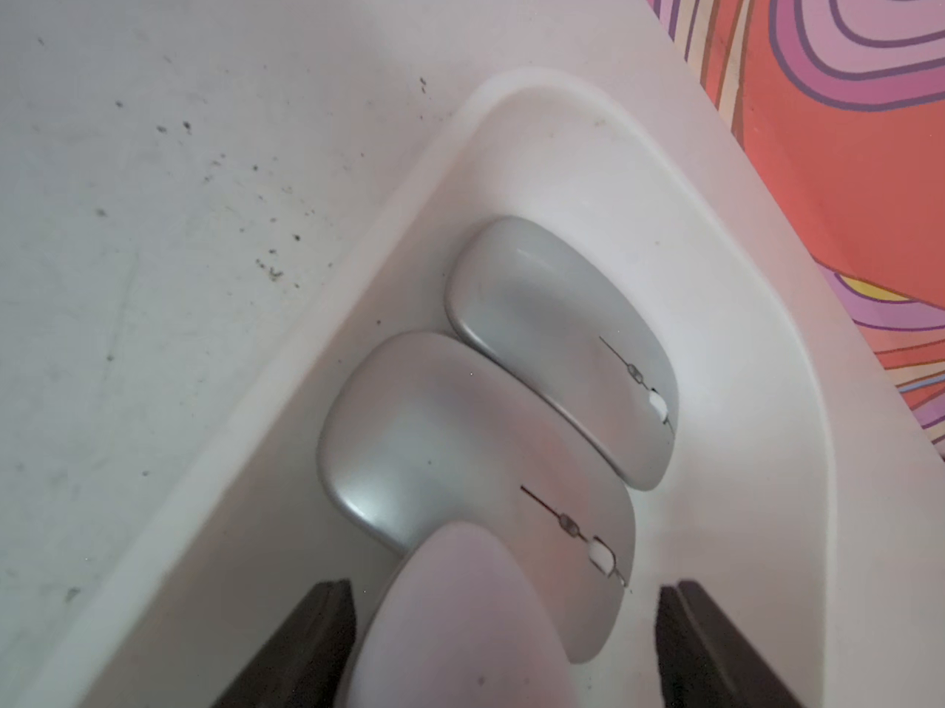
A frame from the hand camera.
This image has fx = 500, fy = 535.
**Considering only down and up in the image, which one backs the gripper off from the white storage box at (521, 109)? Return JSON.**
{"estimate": "down"}

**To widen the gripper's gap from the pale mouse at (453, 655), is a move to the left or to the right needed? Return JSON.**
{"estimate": "right"}

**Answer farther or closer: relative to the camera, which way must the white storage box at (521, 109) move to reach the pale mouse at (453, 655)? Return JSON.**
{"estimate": "closer"}

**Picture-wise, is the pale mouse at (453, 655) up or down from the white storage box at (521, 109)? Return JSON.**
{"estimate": "down"}

